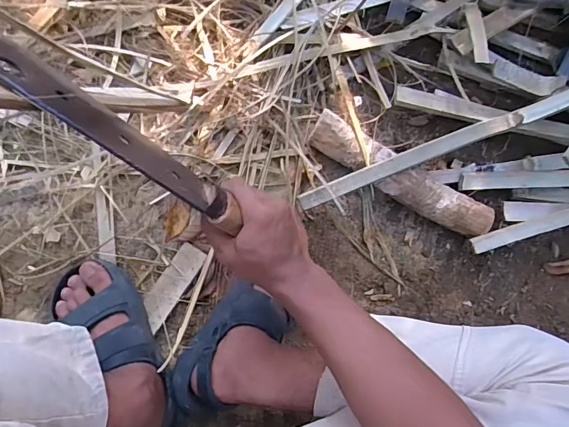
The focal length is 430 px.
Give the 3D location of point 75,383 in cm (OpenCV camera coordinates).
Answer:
(-20.4, 16.6, 42.6)

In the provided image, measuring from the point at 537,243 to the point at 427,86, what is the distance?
13.19 inches

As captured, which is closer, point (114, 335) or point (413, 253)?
point (114, 335)

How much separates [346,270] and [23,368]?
0.446 m

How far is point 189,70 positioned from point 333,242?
0.349m

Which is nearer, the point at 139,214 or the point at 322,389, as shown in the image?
the point at 322,389

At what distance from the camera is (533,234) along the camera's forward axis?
27.15 inches

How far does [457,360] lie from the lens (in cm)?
45.3

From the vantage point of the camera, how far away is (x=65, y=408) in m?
0.397

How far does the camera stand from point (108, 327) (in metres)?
0.553

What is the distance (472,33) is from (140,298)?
2.171 feet

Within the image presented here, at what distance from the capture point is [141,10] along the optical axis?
0.663 meters

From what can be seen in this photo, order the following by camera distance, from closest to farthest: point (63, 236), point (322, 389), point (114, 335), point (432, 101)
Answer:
point (322, 389) → point (114, 335) → point (63, 236) → point (432, 101)

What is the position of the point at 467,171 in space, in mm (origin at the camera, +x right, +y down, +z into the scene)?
(305, -70, 700)

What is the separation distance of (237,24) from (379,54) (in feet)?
0.767

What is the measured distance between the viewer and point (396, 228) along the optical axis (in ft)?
2.305

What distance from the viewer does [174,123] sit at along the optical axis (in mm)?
657

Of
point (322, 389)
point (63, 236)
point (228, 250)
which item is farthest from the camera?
point (63, 236)

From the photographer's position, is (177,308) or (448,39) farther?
(448,39)

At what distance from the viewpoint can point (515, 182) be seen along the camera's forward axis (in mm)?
711

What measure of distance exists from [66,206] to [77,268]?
0.093 meters

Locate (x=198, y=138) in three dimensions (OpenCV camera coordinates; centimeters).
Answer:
(-13.2, -11.6, 66.7)

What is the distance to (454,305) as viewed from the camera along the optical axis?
2.325 ft
